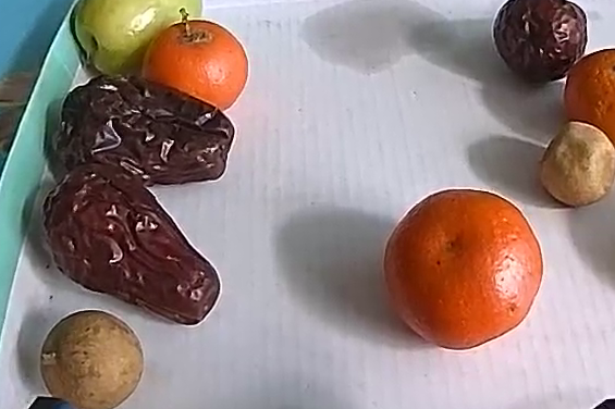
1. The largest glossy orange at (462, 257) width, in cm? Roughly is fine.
4
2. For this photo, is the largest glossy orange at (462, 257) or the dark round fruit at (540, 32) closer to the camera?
largest glossy orange
